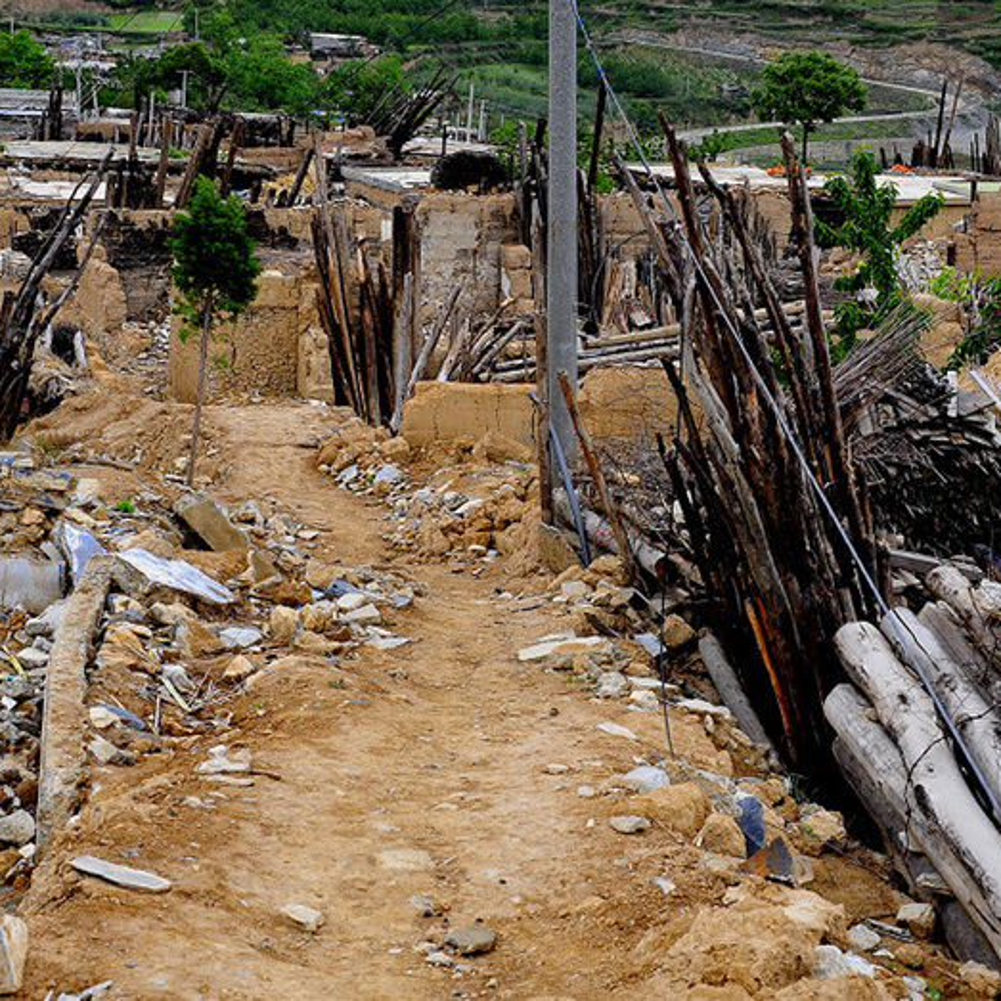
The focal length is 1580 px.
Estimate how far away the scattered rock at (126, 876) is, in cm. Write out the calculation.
Endpoints: (68, 861), (171, 889)
True size ~ 35.0 cm
Apparent size = sqrt((171 - 68)**2 + (889 - 861)**2) = 107 px
Depth = focal length * true size / apparent size = 1580 * 35.0 / 107 = 516.8 cm
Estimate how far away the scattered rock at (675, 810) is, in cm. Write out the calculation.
Endpoints: (629, 809), (711, 809)
True size ~ 30.6 cm
Apparent size = 711 - 629 = 82 px
Depth = focal length * true size / apparent size = 1580 * 30.6 / 82 = 589.6 cm
